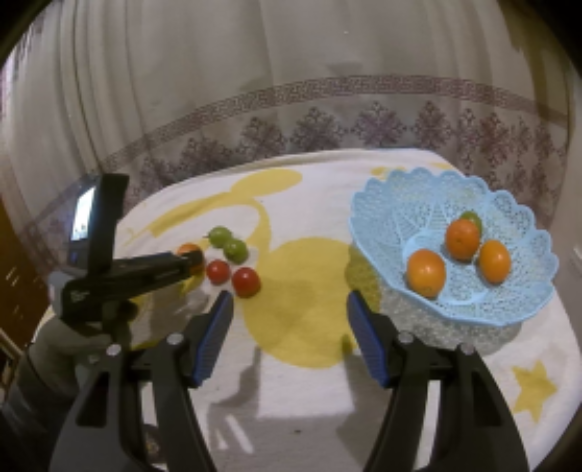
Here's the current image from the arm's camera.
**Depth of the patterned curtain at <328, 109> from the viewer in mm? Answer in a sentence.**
In this image, the depth of the patterned curtain at <328, 109> is roughly 471 millimeters.

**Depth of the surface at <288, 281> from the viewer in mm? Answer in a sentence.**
The range from the camera to the surface at <288, 281> is 226 millimeters.

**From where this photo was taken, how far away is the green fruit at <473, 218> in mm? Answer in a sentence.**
The distance between the lens and the green fruit at <473, 218> is 177 millimeters.

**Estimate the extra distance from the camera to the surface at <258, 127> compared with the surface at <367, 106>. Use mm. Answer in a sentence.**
The surface at <258, 127> is more remote from the camera than the surface at <367, 106> by 75 millimeters.

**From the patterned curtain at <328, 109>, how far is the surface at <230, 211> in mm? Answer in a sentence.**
The actual distance between the patterned curtain at <328, 109> and the surface at <230, 211> is close to 344 millimeters.

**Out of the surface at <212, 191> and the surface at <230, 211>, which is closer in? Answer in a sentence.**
Looking at the surface at <212, 191> and the surface at <230, 211>, the camera sits closer to the surface at <230, 211>.

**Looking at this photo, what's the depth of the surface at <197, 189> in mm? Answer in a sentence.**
From the viewpoint of this photo, the surface at <197, 189> is 481 millimeters away.

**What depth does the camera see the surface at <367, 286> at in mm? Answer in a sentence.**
The surface at <367, 286> lies at roughly 194 millimeters from the camera.

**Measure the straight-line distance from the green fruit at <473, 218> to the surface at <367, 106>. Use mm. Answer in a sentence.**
Going straight from the green fruit at <473, 218> to the surface at <367, 106> covers 409 millimeters.

